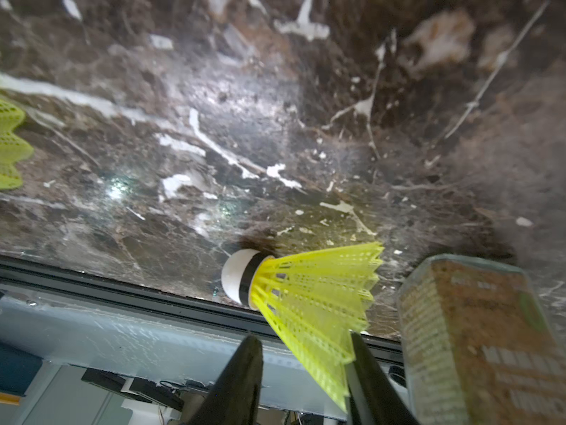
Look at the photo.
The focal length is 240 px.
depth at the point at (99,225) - 15.0 centimetres
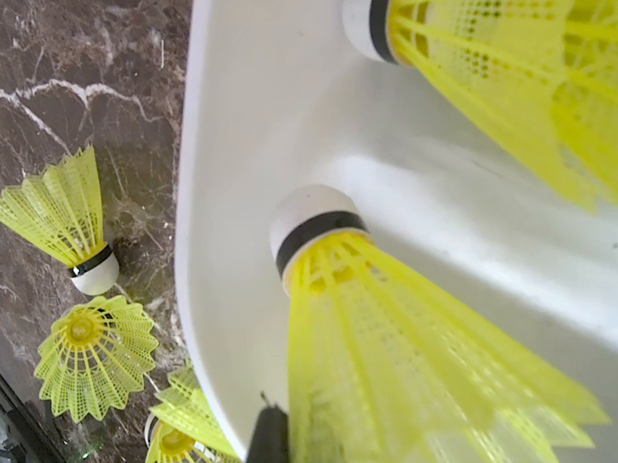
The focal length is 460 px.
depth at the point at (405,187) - 15.1 centimetres
